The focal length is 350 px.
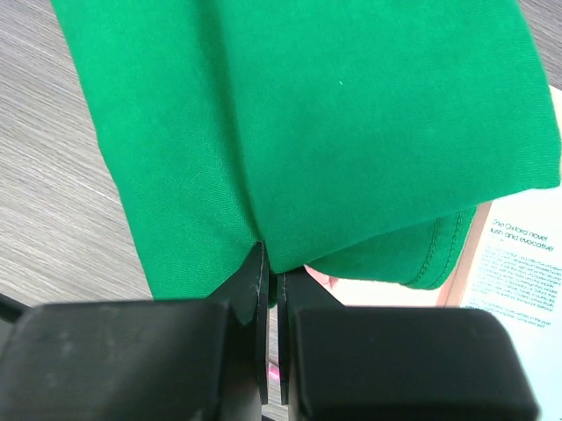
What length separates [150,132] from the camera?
6.23 inches

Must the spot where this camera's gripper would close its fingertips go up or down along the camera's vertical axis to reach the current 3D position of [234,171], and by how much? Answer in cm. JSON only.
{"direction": "up", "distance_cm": 3.5}

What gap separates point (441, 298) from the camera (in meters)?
0.302

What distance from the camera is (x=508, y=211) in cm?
27.8

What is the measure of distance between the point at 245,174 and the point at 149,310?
120 millimetres

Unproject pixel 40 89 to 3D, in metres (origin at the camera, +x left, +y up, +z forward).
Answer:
(0.200, 0.100, 0.281)

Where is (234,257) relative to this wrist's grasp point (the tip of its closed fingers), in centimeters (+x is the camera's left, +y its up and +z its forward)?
(1.8, -0.3, 0.3)

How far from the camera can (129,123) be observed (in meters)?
0.158

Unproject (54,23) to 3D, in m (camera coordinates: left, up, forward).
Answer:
(0.187, 0.153, 0.279)

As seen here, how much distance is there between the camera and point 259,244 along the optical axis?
146 millimetres

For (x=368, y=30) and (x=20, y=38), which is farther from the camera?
(x=20, y=38)

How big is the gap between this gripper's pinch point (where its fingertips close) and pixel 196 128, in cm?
6.6

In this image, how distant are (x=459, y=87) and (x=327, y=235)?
3.04 inches

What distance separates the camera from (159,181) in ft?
0.524

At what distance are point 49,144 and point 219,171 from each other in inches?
8.44

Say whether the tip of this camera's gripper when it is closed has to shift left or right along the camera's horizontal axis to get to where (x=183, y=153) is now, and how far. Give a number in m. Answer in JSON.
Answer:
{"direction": "left", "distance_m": 0.043}

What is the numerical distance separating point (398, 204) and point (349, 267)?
3.1cm

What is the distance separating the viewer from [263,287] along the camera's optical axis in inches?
3.75

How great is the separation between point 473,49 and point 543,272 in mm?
230

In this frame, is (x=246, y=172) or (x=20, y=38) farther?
(x=20, y=38)

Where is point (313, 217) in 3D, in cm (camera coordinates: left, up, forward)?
(-1.2, -0.3, 13.2)

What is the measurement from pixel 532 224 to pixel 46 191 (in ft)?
1.321

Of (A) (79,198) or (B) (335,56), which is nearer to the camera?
(B) (335,56)

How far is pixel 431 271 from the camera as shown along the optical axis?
141mm

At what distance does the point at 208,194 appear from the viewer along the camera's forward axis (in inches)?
6.14
